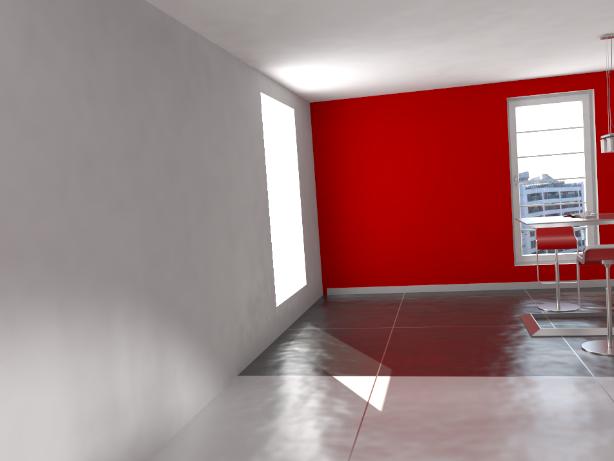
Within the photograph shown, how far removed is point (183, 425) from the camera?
11.7ft

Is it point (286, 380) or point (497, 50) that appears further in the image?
point (497, 50)

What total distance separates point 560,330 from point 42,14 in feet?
15.1

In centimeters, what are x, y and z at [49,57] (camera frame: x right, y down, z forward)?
(-113, -76, 253)

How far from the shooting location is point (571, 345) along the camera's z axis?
4.69 meters

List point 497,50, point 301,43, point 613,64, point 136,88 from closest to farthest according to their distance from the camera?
point 136,88 → point 301,43 → point 497,50 → point 613,64

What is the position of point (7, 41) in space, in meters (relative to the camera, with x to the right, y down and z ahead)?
(-1.19, -0.75, 2.29)

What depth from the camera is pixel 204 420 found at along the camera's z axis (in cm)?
366

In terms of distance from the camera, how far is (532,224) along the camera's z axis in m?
4.95

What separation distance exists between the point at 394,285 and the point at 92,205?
17.6 feet

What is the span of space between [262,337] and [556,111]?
4668mm

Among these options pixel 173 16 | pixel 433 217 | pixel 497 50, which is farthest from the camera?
pixel 433 217

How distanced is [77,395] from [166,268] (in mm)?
1047

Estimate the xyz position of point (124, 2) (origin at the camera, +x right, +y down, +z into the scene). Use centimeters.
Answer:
(-101, -126, 318)

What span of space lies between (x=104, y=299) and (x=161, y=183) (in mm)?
905

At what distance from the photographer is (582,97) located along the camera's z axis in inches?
276

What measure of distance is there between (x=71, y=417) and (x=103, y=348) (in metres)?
0.37

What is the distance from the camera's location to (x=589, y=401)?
11.5ft

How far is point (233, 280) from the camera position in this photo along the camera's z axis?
15.0 ft

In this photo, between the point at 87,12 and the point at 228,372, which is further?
the point at 228,372

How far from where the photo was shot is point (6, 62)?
2.28 meters

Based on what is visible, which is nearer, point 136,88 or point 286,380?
point 136,88

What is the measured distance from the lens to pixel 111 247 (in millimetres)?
2918
